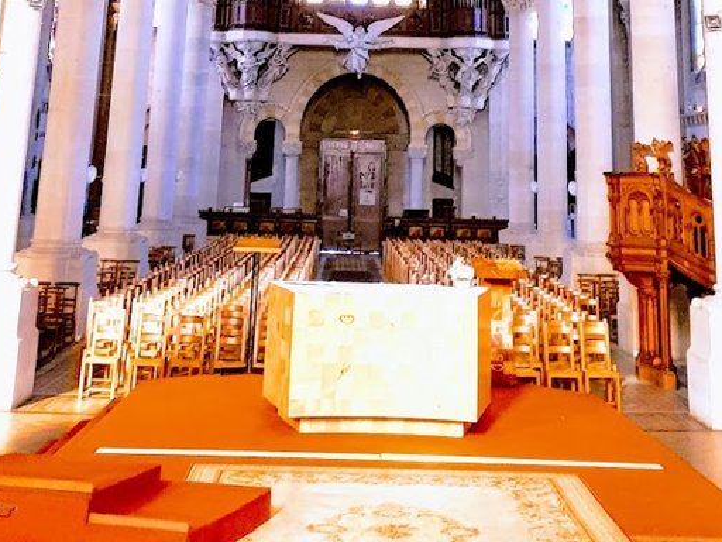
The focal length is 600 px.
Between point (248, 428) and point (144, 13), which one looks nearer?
point (248, 428)

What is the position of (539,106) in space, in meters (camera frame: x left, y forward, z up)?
(-4.62, 15.30, 4.25)

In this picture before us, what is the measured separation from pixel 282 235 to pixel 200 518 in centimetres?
1843

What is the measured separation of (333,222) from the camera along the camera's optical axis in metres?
23.9

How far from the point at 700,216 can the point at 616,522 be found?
18.9ft

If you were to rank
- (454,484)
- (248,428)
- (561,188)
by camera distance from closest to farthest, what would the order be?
(454,484)
(248,428)
(561,188)

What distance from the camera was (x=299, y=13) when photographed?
24.1m

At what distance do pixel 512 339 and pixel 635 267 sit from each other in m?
2.43

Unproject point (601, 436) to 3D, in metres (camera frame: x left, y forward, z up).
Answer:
(-1.48, 3.63, -1.02)

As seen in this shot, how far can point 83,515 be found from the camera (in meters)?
2.06

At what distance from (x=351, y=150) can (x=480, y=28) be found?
690 centimetres

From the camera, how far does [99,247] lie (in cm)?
1206

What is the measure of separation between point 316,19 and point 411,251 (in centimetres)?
1484

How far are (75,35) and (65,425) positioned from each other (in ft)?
23.1

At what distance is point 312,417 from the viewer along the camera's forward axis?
11.6ft

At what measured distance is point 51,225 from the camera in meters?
9.13

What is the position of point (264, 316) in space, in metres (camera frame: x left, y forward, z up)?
(1.05, 6.57, -0.50)

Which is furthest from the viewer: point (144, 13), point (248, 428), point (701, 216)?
point (144, 13)

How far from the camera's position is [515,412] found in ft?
13.6

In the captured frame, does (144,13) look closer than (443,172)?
Yes

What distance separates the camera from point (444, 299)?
138 inches

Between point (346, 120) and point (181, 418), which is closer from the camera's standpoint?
point (181, 418)

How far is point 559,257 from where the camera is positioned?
578 inches
